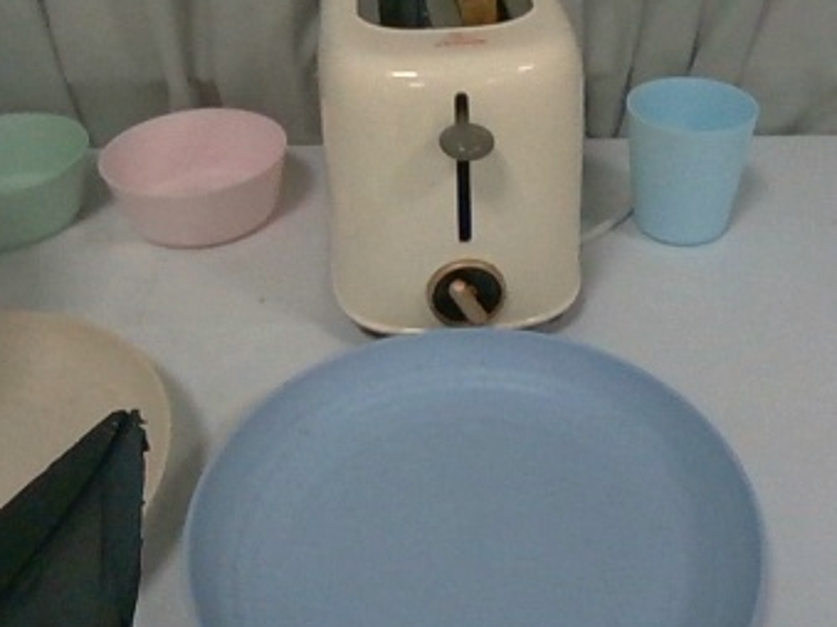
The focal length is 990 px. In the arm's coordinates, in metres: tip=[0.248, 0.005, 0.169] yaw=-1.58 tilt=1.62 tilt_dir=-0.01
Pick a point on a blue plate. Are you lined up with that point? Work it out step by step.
Blue plate: pixel (477, 541)
Going straight down, the gripper lands: below the image
Gap right in the image: about 0.005 m
Gap up in the image: about 0.209 m
Image right, in the arm's axes = (cos(yaw), sin(yaw)) = (cos(-1.58), sin(-1.58)) = (-0.009, -1.000)
Image up, in the arm's axes = (-sin(yaw), cos(yaw)) = (1.000, -0.009)
Move = gap right * image right + gap up * image up = 0.005 * (-0.009, -1.000) + 0.209 * (1.000, -0.009) = (0.209, -0.007) m
New position = tip + move = (0.248, 0.005) + (0.209, -0.007) = (0.457, -0.002) m
Distance to move = sqrt(0.209^2 + (-0.007)^2) = 0.209 m
Lined up (within 0.02 m)? 0.209 >= 0.02, so no
